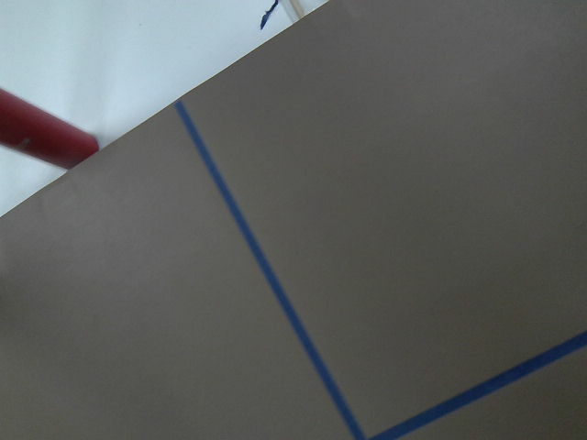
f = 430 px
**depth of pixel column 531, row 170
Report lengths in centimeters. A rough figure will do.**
37 centimeters

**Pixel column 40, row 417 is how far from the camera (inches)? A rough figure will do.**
18 inches

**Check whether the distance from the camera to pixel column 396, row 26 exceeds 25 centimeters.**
Yep

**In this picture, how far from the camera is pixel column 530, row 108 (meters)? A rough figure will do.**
0.38 meters

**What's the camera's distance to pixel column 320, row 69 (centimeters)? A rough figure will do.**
44 centimeters

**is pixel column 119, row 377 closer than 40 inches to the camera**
Yep

